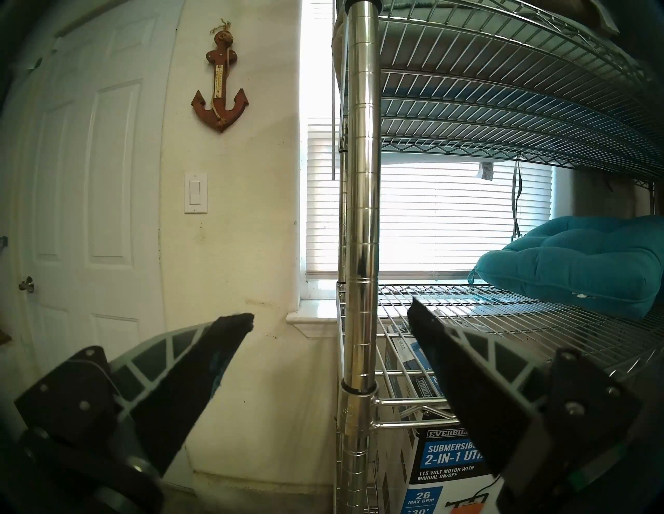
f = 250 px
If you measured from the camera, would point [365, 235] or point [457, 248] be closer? point [365, 235]
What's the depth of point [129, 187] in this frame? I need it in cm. 72
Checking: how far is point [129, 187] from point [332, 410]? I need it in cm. 94
